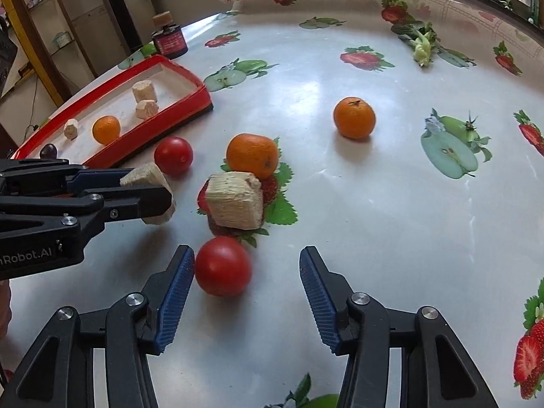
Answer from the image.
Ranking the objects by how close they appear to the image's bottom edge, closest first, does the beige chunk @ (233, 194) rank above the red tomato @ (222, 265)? no
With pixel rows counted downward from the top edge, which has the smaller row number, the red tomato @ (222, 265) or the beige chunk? the beige chunk
